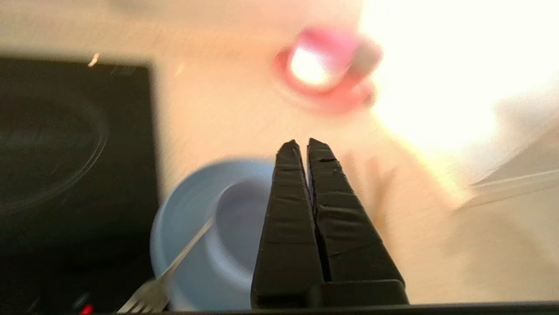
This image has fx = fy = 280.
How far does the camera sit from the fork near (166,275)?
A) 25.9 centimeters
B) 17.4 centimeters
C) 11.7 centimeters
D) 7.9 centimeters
A

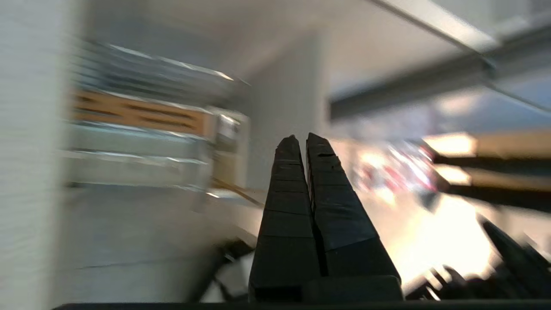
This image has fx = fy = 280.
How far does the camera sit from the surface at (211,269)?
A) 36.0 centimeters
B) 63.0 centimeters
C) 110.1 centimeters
C

